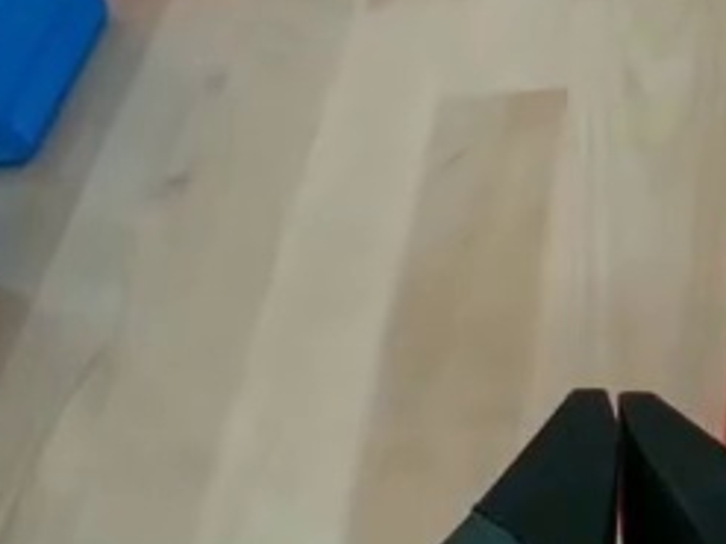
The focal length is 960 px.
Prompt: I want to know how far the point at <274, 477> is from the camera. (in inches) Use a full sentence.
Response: The point at <274, 477> is at a depth of 11.3 in.

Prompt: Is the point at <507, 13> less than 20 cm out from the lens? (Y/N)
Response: N

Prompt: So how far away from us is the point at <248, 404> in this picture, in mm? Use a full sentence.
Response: From where the picture was taken, the point at <248, 404> is about 306 mm away.

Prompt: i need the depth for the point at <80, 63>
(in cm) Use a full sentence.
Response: The depth of the point at <80, 63> is 43.4 cm.

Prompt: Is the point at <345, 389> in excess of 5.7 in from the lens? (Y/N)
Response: Y

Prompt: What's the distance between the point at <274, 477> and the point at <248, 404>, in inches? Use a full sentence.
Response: The direct distance between the point at <274, 477> and the point at <248, 404> works out to 1.1 in.

